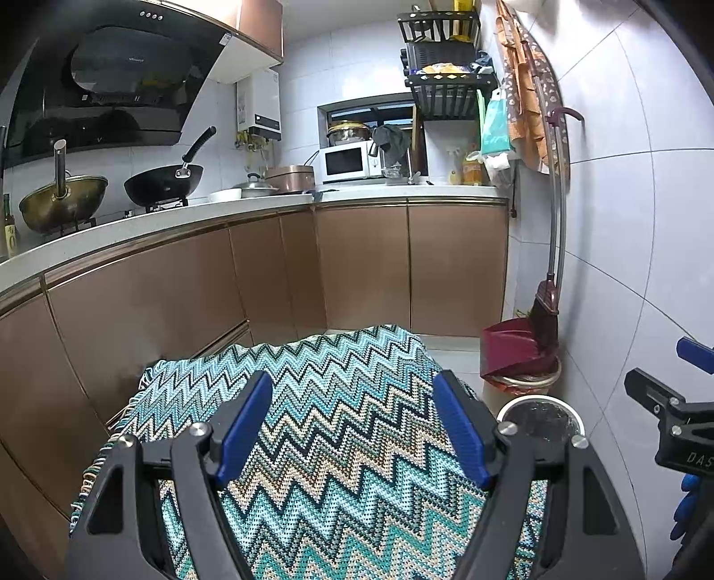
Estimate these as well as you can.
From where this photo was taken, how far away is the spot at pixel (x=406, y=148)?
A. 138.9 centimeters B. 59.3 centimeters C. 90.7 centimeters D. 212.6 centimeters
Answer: A
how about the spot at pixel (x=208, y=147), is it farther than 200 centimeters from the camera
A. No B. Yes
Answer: A
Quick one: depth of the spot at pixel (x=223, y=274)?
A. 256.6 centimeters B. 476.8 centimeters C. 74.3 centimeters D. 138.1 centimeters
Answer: C
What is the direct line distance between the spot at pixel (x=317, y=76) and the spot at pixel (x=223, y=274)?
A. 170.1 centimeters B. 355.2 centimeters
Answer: A
